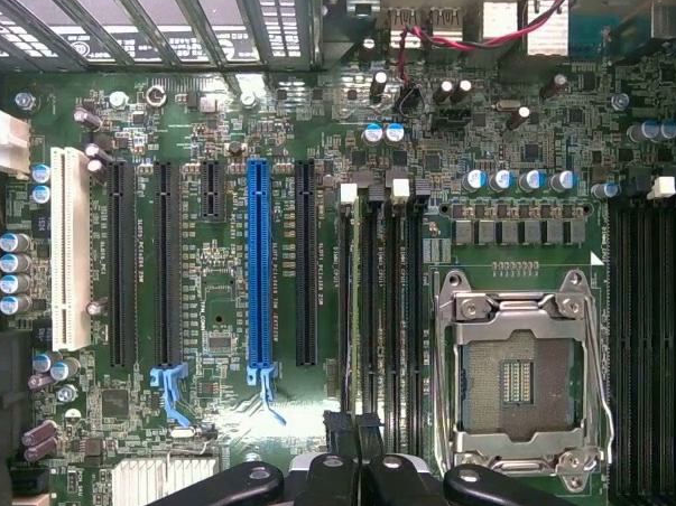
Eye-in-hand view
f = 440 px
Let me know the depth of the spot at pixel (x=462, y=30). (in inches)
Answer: It's 7.5 in away.
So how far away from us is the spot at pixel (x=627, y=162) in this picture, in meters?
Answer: That's 0.206 m.
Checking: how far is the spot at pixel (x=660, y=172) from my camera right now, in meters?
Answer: 0.205 m.
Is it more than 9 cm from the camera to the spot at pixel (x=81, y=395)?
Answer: yes
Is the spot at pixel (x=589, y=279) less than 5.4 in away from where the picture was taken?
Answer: no
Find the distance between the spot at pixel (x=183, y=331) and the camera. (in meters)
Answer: Approximately 0.197 m.
